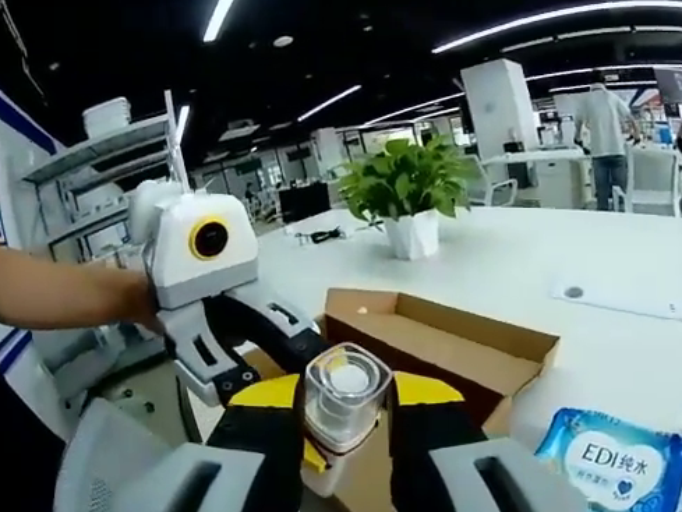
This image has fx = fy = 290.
[request] Does the surface at (363, 140) sit beyond the 12 metres mark from the camera?
[reply] no
[request] Is the surface at (367, 244) nearer than 3 metres to the camera or not?
[reply] yes
[request] What is the true 3D distance from the surface at (367, 244) to the surface at (498, 240)? Tell me briefly.
[reply] About 0.45 metres, straight-line.
